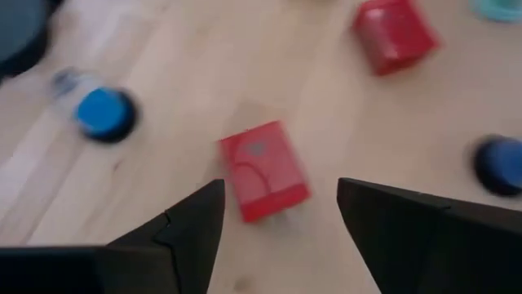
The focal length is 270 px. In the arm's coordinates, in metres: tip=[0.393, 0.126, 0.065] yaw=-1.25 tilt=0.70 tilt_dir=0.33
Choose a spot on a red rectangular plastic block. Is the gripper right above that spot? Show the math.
Red rectangular plastic block: pixel (269, 182)
Spot straight below the gripper: (278, 206)
Offset right in the picture ≈ -0.006 m
Offset up in the picture ≈ 0.014 m
Picture right, in the arm's axes = (cos(yaw), sin(yaw)) = (cos(-1.25), sin(-1.25)) = (0.315, -0.949)
Picture up, in the arm's axes = (-sin(yaw), cos(yaw)) = (0.949, 0.315)
Move = offset right × picture right + offset up × picture up = -0.006 × (0.315, -0.949) + 0.014 × (0.949, 0.315) = (0.011, 0.010) m
New position = tip + move = (0.393, 0.126) + (0.011, 0.010) = (0.404, 0.136) m
Distance to move = √(0.011² + 0.010²) = 0.015 m
Lined up (within 0.02 m)? 0.015 < 0.02, so yes
